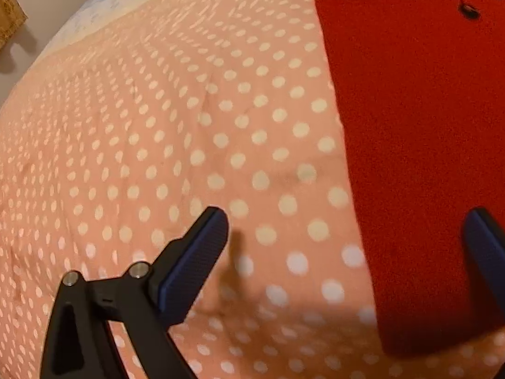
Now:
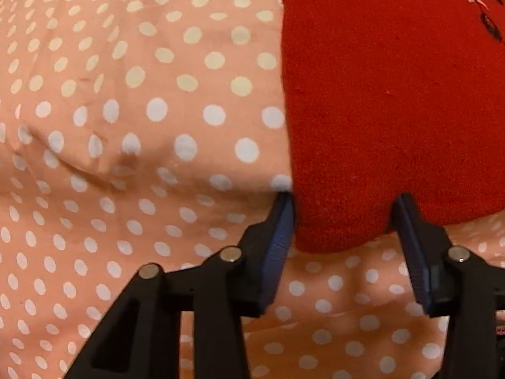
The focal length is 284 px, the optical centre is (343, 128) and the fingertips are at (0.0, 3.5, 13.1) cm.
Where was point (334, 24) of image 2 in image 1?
[397, 136]
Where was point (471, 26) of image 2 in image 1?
out of view
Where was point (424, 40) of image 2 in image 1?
[495, 123]
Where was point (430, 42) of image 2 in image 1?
[500, 123]
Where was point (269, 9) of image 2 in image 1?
[329, 133]
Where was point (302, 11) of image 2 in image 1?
[362, 128]
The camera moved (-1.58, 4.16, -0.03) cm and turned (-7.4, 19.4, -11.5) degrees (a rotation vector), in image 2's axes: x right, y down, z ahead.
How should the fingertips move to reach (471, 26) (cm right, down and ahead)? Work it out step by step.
Same point in image 1: out of view, so can't triangulate
Estimated depth ≈ 19.1 cm
Right of the camera ≈ 9.8 cm
Down from the camera ≈ -7.8 cm
Offset = (right, down, depth) - fingertips = (9.8, -7.8, 19.1) - (0.0, 3.5, 13.1) = (9.8, -11.3, 6.0) cm
Between the fingers? no
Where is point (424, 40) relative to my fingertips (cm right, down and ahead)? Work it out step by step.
Same point in image 1: (495, 123)
Lens distortion: too large to triangulate
Estimated depth ≈ 16.1 cm
Right of the camera ≈ 5.0 cm
Down from the camera ≈ -5.3 cm
Offset = (right, down, depth) - fingertips = (5.0, -5.3, 16.1) - (0.0, 3.5, 13.1) = (5.0, -8.8, 3.0) cm
Between the fingers? no
